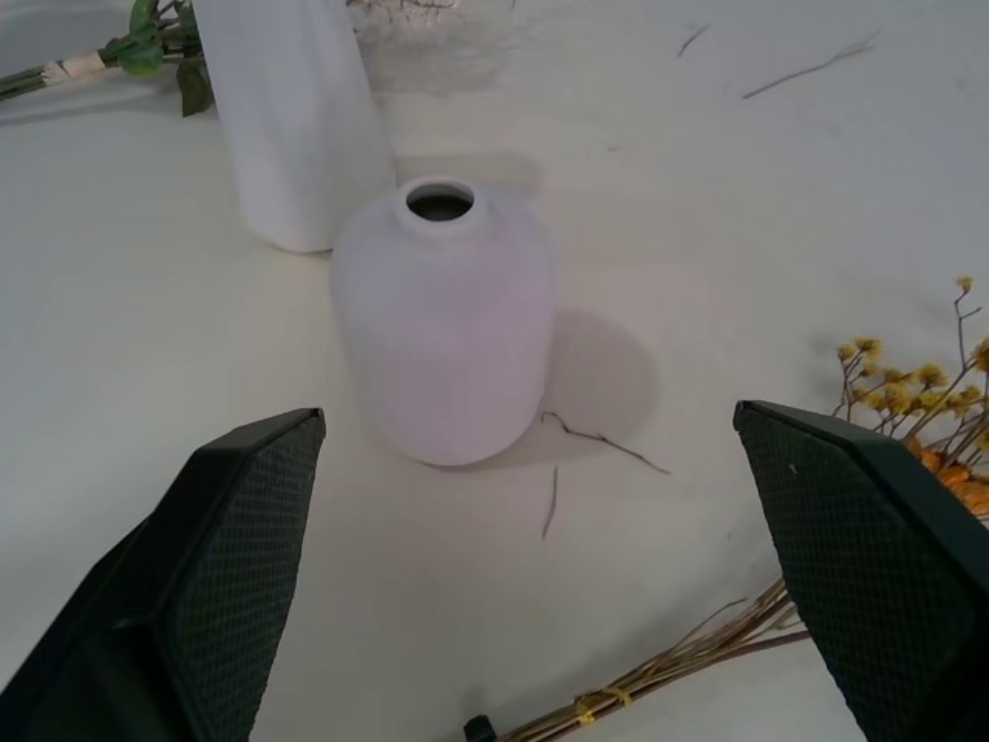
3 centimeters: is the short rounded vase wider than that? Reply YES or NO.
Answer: YES
